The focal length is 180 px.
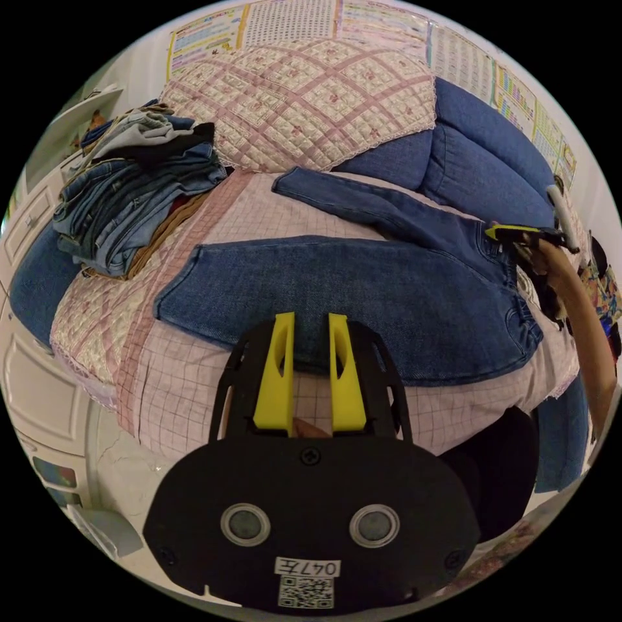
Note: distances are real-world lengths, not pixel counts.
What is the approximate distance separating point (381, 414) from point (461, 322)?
242mm

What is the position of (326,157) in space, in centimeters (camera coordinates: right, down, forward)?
(3.9, -49.7, 43.8)

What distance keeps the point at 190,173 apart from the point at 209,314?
0.45 m

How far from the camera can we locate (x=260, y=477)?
0.04 meters

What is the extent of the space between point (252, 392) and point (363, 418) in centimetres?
4.7

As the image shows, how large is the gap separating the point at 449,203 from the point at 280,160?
63.3 centimetres

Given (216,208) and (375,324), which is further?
(216,208)

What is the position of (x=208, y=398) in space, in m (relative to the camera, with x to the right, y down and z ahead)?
(-0.113, 0.085, 0.164)

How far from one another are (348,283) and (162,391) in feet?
0.88

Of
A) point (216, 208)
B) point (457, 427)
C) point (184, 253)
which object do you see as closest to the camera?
point (457, 427)

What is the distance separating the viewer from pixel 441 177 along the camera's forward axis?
44.5 cm

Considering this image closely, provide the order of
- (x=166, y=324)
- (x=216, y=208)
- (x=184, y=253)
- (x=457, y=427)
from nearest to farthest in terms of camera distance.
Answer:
(x=457, y=427) < (x=166, y=324) < (x=184, y=253) < (x=216, y=208)

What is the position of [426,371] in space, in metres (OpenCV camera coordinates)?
(0.125, 0.059, 0.175)

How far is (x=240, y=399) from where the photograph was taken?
6.9 cm

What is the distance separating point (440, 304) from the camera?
0.746 feet

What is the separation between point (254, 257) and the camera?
24.9 centimetres

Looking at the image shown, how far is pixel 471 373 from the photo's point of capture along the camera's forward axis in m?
0.17

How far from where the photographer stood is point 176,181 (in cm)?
30.1

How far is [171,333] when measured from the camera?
0.637 feet

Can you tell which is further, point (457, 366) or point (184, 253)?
point (184, 253)

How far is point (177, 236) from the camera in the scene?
1.016ft

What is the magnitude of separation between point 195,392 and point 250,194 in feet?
1.53

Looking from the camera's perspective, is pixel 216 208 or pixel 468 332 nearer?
pixel 468 332
